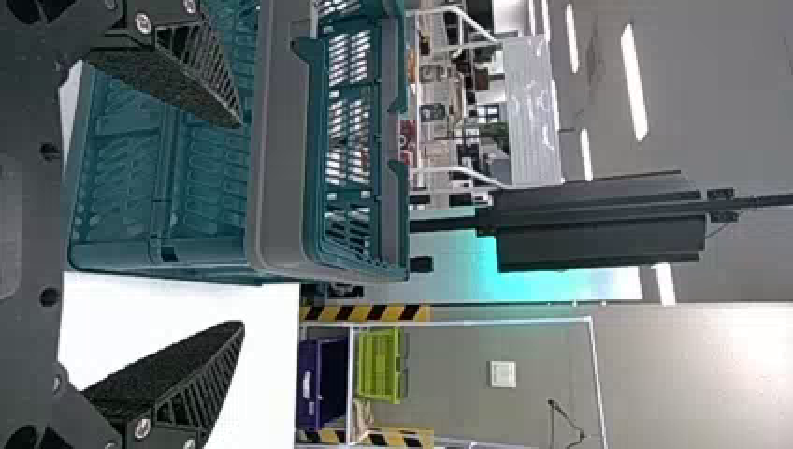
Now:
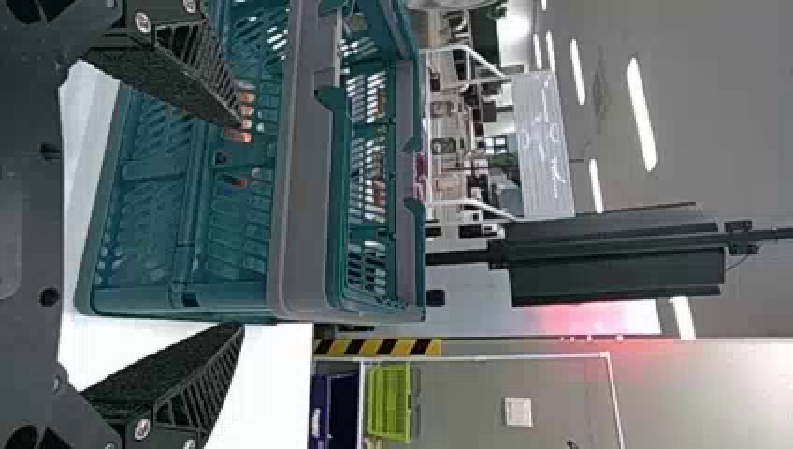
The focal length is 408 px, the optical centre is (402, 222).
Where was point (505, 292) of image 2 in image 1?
[492, 259]
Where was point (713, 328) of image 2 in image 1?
[693, 294]
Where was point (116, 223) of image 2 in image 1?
[92, 178]
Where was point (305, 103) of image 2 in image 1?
[282, 54]
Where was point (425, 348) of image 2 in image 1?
[413, 314]
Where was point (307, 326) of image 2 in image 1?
[293, 287]
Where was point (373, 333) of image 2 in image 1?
[362, 300]
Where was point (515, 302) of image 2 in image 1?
[501, 268]
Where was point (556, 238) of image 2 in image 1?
[543, 205]
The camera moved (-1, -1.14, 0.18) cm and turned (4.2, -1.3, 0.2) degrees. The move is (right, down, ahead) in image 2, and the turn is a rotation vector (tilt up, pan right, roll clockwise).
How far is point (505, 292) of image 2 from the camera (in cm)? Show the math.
Same point in image 1: (492, 259)
Lens distortion: small
Corrected for the turn = (492, 259) rotated by (-4.2, 1.3, -0.2) degrees = (503, 289)
Disparity in y = 289 − 292 = -3 px, too small to triangulate
Depth ≈ 218.2 cm
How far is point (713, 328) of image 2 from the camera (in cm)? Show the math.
Same point in image 1: (693, 294)
Lens distortion: small
Corrected for the turn = (693, 294) rotated by (-4.2, 1.3, -0.2) degrees = (712, 326)
Disparity in y = 326 − 328 = -2 px, too small to triangulate
Depth ≈ 291.7 cm
